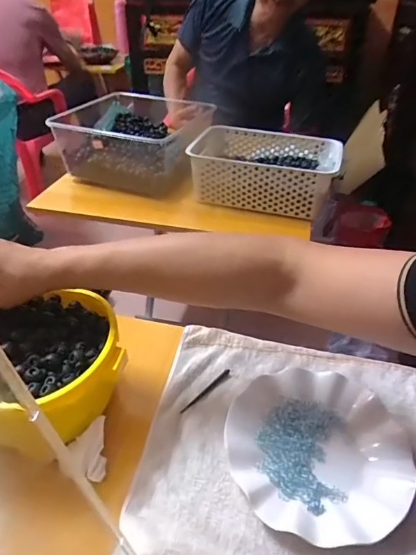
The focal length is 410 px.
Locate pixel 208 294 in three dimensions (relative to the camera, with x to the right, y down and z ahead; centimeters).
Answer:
(0.1, 1.7, 41.7)

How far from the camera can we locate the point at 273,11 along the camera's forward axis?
1113 millimetres

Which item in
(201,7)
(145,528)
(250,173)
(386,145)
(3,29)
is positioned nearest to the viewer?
(145,528)

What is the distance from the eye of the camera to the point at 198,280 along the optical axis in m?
0.412

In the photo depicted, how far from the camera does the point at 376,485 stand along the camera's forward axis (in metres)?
0.410

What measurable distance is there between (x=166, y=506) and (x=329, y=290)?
0.830 ft

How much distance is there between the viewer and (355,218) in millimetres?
1529

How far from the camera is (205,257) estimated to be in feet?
1.322

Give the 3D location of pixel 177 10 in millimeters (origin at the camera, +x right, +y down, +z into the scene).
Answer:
(-121, -1050, 1572)

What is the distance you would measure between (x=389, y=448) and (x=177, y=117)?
1.098 metres

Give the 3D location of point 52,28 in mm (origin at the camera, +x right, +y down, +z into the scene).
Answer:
(-650, -1039, 1667)

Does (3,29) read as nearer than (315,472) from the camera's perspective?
No

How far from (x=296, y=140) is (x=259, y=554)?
82.4 cm

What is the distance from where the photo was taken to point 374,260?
34.2 centimetres

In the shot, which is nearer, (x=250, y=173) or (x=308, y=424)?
(x=308, y=424)

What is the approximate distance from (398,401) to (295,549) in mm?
213

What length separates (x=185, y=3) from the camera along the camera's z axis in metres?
1.522

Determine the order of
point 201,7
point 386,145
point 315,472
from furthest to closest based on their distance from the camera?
1. point 386,145
2. point 201,7
3. point 315,472

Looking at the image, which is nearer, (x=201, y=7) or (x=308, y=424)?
(x=308, y=424)

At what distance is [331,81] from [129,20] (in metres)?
0.910

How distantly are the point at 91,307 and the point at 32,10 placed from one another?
5.558 ft

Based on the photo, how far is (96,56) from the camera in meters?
2.272

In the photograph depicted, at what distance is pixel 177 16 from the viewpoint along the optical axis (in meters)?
1.567
